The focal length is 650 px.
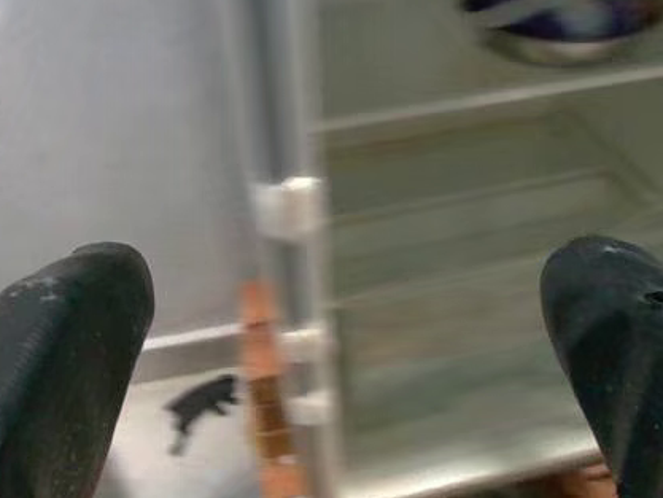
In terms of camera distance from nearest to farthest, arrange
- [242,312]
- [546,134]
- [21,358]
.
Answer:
[21,358]
[546,134]
[242,312]

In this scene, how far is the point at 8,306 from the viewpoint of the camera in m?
0.072

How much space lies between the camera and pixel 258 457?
3.060ft

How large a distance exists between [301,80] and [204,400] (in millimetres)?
780

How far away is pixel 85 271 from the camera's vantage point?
0.270ft

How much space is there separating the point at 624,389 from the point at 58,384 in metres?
0.065

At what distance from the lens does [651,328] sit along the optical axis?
74 millimetres

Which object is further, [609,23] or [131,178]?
[131,178]

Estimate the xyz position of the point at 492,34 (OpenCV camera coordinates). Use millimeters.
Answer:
(125, -167, 506)

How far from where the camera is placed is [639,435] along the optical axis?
77mm

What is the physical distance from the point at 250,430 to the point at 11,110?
0.559 metres

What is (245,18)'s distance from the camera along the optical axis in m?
0.312

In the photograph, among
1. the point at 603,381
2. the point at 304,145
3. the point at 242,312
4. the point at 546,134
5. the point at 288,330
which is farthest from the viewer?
the point at 242,312

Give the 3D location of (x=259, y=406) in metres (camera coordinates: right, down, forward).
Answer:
(-0.097, 0.212, 0.869)

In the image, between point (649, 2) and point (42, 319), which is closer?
point (42, 319)

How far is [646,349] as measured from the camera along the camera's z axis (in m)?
0.075

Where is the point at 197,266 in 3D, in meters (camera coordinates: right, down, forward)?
(-0.197, 0.026, 0.948)

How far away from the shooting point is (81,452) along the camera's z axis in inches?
2.93

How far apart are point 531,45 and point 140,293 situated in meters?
0.457

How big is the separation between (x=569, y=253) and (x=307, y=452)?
508mm

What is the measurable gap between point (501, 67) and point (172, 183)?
50.9 cm

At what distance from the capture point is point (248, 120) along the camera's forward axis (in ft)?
1.159

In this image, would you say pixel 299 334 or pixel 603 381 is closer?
pixel 603 381
